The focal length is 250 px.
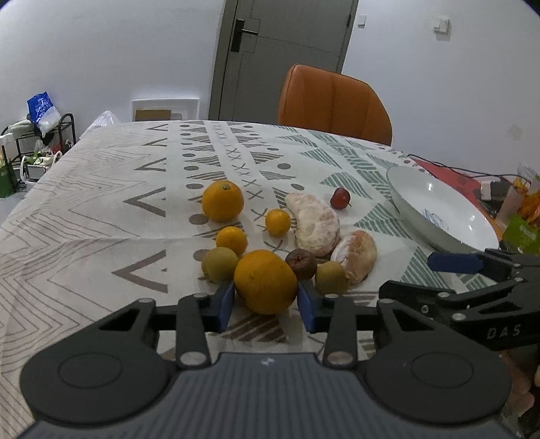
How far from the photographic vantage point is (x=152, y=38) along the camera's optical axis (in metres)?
1.11

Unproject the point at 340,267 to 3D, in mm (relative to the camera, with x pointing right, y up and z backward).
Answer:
(54, -32, -179)

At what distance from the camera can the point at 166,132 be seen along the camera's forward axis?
389mm

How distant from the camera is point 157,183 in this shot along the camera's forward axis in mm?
253

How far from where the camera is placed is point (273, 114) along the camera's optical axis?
1.65 m

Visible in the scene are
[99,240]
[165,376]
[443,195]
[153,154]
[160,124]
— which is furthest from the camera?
[160,124]

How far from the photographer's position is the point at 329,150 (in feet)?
1.42

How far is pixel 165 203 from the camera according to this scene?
228 millimetres

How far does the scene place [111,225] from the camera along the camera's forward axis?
193 mm

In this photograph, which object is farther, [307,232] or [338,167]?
[338,167]

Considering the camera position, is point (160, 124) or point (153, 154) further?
point (160, 124)

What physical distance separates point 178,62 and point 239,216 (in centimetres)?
153.6

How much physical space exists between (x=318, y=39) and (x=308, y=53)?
0.451ft

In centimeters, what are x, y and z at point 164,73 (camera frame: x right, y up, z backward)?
(-64.9, 96.1, -128.2)

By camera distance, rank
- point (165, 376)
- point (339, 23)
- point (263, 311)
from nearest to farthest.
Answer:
point (165, 376) → point (263, 311) → point (339, 23)

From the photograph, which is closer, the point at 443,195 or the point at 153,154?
the point at 153,154

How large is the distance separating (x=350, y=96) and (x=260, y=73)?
916 millimetres

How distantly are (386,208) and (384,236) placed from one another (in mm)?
69

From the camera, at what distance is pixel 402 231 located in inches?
10.78

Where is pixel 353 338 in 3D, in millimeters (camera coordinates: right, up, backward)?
(27, -35, -69)

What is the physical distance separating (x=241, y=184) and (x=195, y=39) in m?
1.50

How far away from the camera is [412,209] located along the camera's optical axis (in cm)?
25.1

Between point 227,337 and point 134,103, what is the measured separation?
1.67 m
